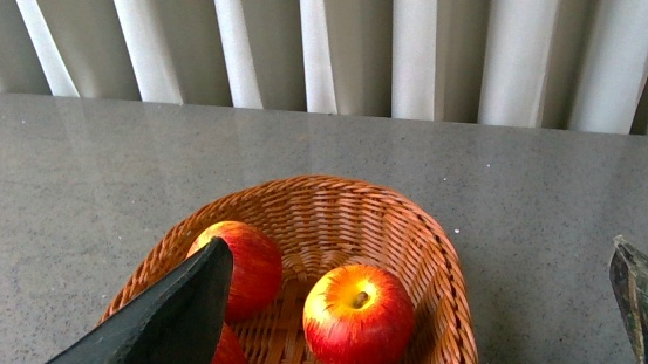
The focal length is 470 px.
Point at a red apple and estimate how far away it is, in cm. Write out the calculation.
Location: (357, 314)
Opposite edges: (302, 321), (414, 321)
Apparent size = 414 - 302 = 112 px
Real size ≈ 7.1 cm
Depth = focal length * real size / apparent size = 470 * 7.1 / 112 = 29.8 cm
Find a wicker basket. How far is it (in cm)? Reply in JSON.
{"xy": [329, 222], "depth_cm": 43.6}
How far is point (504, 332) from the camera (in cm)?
37.4
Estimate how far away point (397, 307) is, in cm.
29.5
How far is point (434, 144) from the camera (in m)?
0.638
